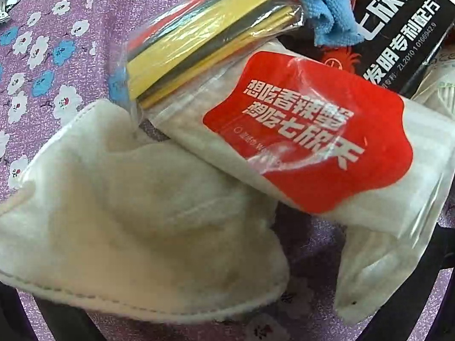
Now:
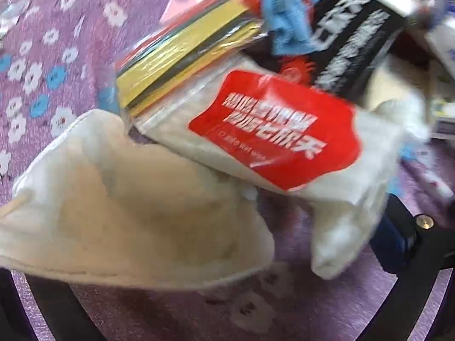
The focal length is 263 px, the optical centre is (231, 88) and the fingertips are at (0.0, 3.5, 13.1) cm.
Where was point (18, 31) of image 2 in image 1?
[27, 2]
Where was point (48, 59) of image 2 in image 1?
[56, 32]
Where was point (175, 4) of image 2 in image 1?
out of view
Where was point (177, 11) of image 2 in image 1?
out of view
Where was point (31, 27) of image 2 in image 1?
out of view
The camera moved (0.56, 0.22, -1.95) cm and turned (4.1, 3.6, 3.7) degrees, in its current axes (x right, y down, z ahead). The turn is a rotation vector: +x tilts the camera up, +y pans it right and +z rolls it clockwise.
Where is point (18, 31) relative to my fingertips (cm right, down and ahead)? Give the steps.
In image 1: (27, 2)
Lens distortion: too large to triangulate
Depth ≈ 20.0 cm
Right of the camera ≈ -21.8 cm
Down from the camera ≈ -5.8 cm
Offset = (right, down, depth) - fingertips = (-21.8, -5.8, 20.0) - (0.0, 3.5, 13.1) = (-21.8, -9.3, 6.9) cm
Between the fingers? no
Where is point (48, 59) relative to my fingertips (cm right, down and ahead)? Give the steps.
In image 1: (56, 32)
Lens distortion: too large to triangulate
Depth ≈ 17.6 cm
Right of the camera ≈ -14.9 cm
Down from the camera ≈ -2.4 cm
Offset = (right, down, depth) - fingertips = (-14.9, -2.4, 17.6) - (0.0, 3.5, 13.1) = (-14.9, -5.9, 4.5) cm
Between the fingers? no
